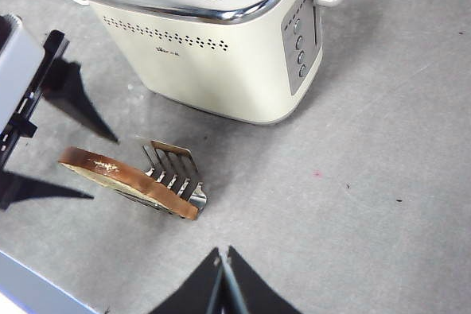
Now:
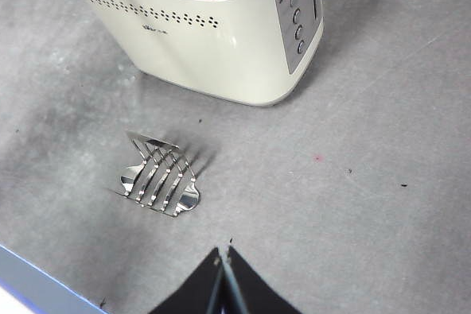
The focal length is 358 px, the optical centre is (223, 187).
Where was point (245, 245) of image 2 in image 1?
[248, 255]
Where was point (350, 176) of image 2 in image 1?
[348, 191]
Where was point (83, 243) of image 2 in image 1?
[89, 253]
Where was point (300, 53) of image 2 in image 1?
[301, 76]
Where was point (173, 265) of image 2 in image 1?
[177, 275]
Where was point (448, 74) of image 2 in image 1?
[438, 98]
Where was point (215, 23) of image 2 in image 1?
[225, 46]
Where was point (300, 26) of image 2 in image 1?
[302, 52]
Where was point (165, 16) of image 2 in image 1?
[179, 39]
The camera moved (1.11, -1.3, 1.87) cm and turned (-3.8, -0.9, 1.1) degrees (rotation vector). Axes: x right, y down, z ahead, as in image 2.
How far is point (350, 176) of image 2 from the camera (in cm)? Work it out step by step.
In image 1: (348, 191)
Lens distortion: small
Without the rotation = (348, 191) rotated by (3.8, 0.9, -1.1) degrees = (354, 165)
Shift in y = 165 − 176 = -11 px
Pixels from centre = 165 − 187 = -22 px
Depth = (focal length × move down − pixels from centre × move ahead) ÷ shift = (358 × (-1.3) − (-22) × 1.87) ÷ (-11) = (-465.4 − (-41.14)) ÷ (-11) = -424.26 ÷ (-11) = 38.6 cm
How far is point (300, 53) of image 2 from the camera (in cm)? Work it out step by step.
In image 1: (301, 76)
Lens distortion: small
Without the rotation = (301, 76) rotated by (3.8, 0.9, -1.1) degrees = (306, 47)
Shift in x = 306 − 300 = 6 px, too small to triangulate
Depth by eye ≈ 39.2 cm
